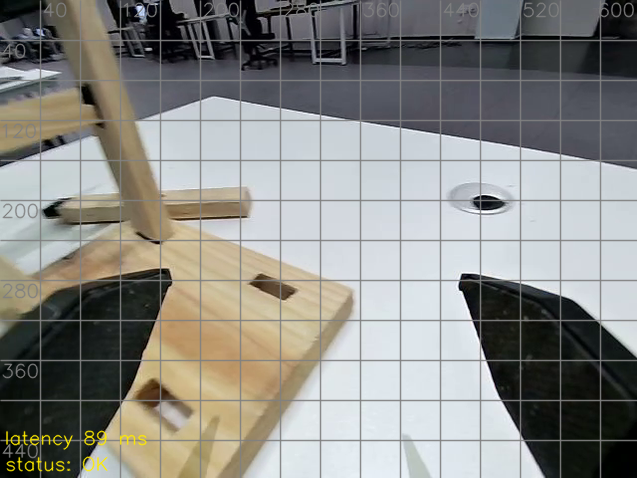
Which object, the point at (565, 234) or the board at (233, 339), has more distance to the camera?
The point at (565, 234) lies farther out.
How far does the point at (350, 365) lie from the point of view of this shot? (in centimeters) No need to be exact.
The camera is 18 cm from the point at (350, 365).
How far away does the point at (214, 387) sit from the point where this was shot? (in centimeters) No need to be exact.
About 16 cm from the camera.
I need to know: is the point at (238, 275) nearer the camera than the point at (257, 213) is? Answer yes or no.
Yes
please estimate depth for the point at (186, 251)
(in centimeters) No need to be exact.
I'd say 25 cm.
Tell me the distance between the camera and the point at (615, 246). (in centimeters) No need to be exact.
About 23 cm from the camera.
